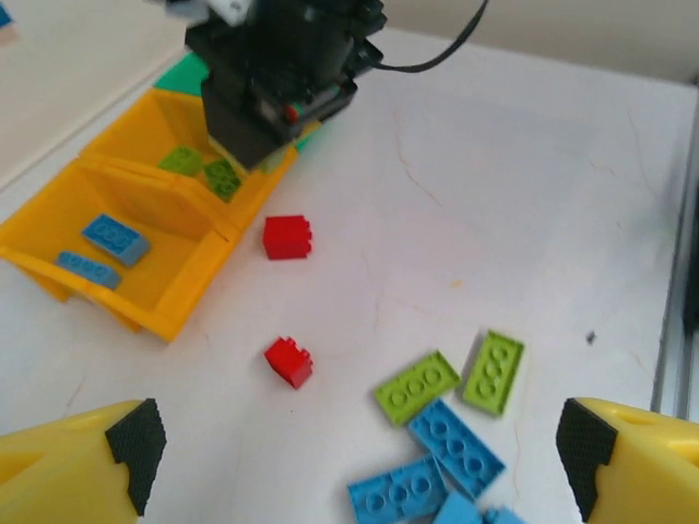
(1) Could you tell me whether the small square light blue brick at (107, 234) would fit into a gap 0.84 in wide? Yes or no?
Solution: No
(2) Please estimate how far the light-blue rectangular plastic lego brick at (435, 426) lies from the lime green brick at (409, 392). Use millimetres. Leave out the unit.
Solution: 34
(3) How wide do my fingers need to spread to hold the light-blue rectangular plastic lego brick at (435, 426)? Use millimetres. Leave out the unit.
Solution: 30
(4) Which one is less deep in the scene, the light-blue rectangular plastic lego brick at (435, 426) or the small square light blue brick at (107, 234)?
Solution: light-blue rectangular plastic lego brick
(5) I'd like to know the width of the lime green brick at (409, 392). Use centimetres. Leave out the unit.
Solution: 3.0
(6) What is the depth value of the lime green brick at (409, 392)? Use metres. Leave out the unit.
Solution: 0.334
